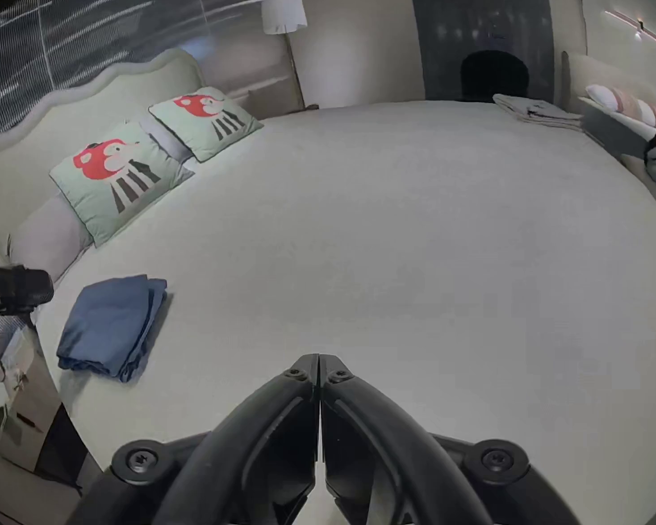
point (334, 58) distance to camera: 205.3 centimeters
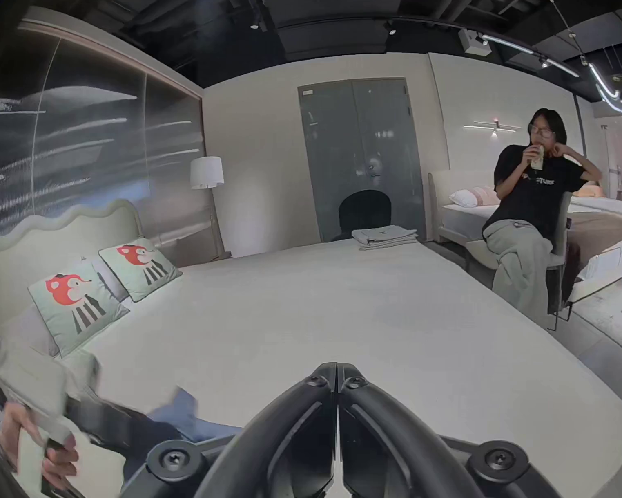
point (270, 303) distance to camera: 70.9 centimeters
